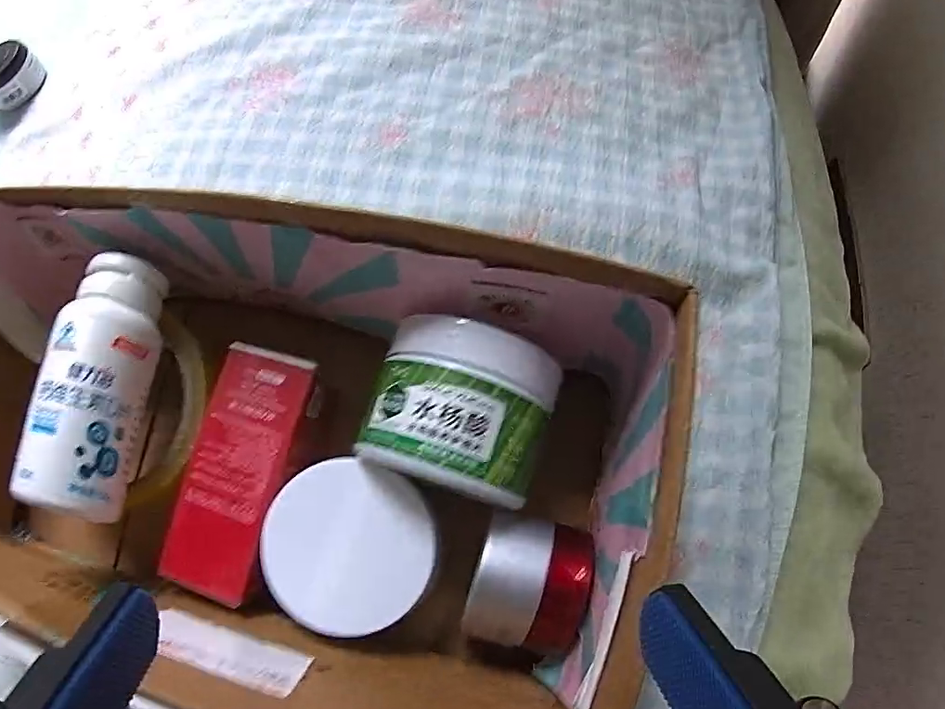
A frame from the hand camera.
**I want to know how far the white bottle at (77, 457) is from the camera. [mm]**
194 mm.

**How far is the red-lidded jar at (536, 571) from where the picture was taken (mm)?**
198 mm.

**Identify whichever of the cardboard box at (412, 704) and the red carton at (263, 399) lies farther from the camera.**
The red carton.

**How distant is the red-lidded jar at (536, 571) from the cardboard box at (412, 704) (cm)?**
6.5 cm.

